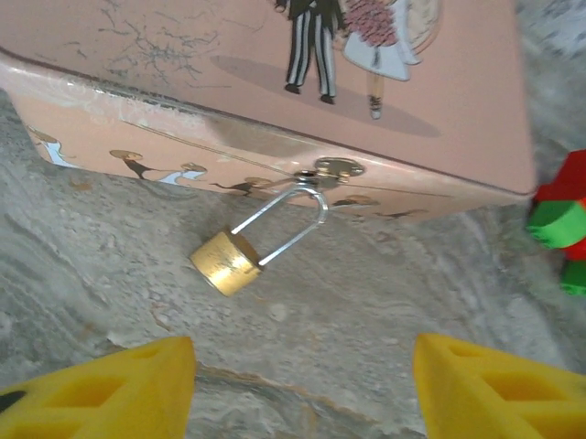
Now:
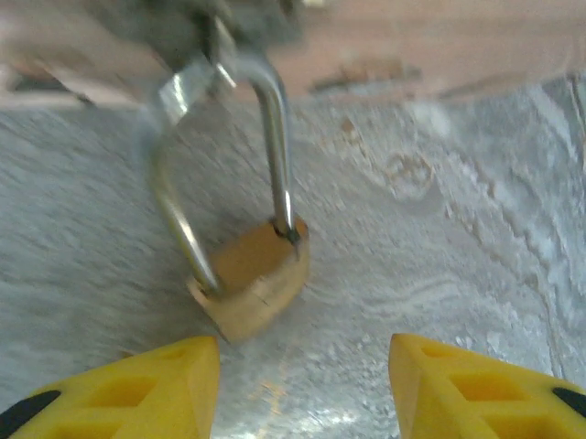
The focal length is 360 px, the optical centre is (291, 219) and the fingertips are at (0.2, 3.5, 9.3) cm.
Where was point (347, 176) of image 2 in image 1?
[357, 237]
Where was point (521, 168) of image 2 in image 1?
[452, 251]
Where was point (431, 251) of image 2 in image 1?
[399, 285]
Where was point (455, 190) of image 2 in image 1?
[413, 255]
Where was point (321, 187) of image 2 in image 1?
[345, 239]
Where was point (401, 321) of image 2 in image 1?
[381, 320]
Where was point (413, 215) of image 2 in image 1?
[389, 263]
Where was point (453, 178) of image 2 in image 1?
[412, 249]
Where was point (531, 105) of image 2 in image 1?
[457, 219]
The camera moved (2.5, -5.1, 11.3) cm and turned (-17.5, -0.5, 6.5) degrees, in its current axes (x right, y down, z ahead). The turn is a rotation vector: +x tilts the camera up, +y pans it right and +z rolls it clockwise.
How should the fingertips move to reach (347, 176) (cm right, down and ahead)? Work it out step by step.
Match in image 1: (357, 237)
Lens distortion: small
Without the rotation = (357, 237) rotated by (17.5, 0.5, -6.5) degrees = (358, 117)
Parallax in y = 117 - 176 = -59 px
Pixels from centre = 117 - 219 = -102 px
Depth = (focal length * move down - pixels from centre * move ahead) / parallax = (360 * (-5.1) - (-102) * 11.3) / (-59) = (-1836 - (-1152.6)) / (-59) = -683.4 / (-59) = 11.6 cm
Right of the camera = (x - centre x) * depth / focal length = (347 - 291) * 11.6 / 360 = 1.8 cm
Down from the camera = (y - centre y) * depth / focal length = (176 - 219) * 11.6 / 360 = -1.4 cm
From the fingertips = (right, down, depth) - fingertips = (1.8, -1.4, 11.6) - (0.2, 3.5, 9.3) = (1.6, -4.9, 2.3) cm
Between the fingers? no
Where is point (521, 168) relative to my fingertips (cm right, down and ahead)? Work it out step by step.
Match in image 1: (452, 251)
Lens distortion: small
Without the rotation = (452, 251) rotated by (17.5, 0.5, -6.5) degrees = (457, 120)
Parallax in x = 457 - 521 = -64 px
Pixels from centre = 457 - 291 = 166 px
Depth = (focal length * move right - pixels from centre * move ahead) / parallax = (360 * 2.5 - 166 * 11.3) / (-64) = (900 - 1875.8) / (-64) = -975.8 / (-64) = 15.2 cm
Right of the camera = (x - centre x) * depth / focal length = (521 - 291) * 15.2 / 360 = 9.7 cm
Down from the camera = (y - centre y) * depth / focal length = (168 - 219) * 15.2 / 360 = -2.2 cm
From the fingertips = (right, down, depth) - fingertips = (9.7, -2.2, 15.2) - (0.2, 3.5, 9.3) = (9.5, -5.7, 5.9) cm
Between the fingers? no
